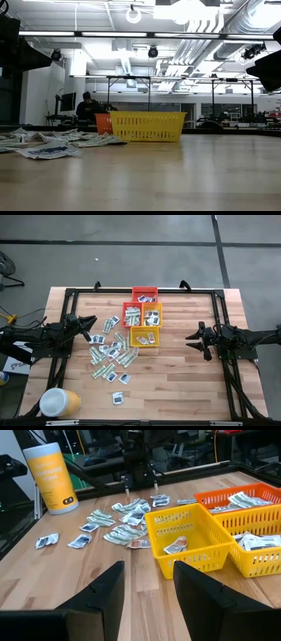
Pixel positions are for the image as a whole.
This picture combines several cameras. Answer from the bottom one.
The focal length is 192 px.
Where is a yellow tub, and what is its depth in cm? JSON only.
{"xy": [51, 477], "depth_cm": 58.7}
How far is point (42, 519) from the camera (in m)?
0.639
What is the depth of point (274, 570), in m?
0.259
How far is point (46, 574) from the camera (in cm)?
36.8
